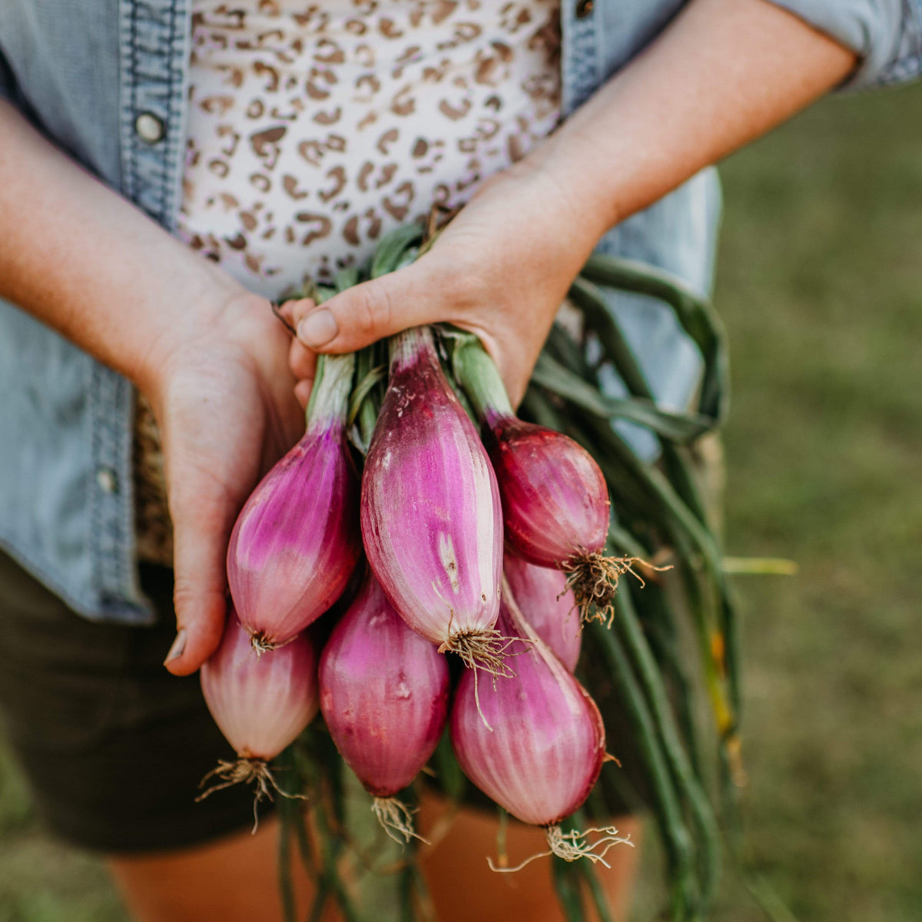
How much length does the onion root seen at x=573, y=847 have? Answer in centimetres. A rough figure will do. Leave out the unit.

6

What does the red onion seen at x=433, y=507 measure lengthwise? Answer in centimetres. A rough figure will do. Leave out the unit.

13

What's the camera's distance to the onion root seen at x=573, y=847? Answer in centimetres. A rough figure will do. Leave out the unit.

58

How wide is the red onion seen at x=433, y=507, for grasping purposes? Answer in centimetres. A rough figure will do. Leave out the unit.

5

